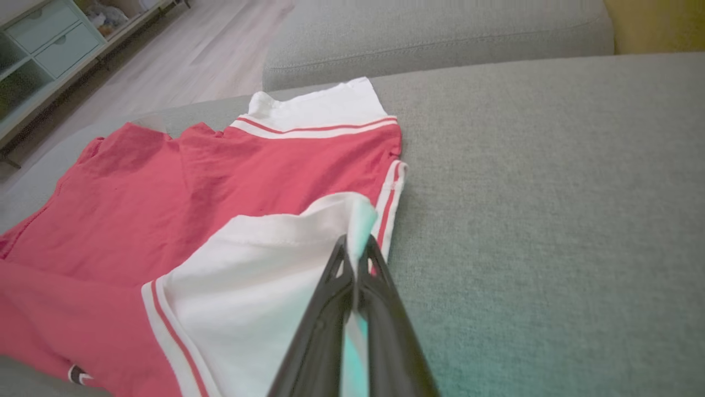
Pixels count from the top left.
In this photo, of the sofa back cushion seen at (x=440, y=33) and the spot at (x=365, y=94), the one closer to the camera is the spot at (x=365, y=94).
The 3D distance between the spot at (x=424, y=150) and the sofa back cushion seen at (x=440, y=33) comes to 11.3 inches.
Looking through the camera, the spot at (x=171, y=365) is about 5.3 inches away.
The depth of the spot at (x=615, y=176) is 6.1 inches.
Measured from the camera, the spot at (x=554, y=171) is 6.6 inches away.
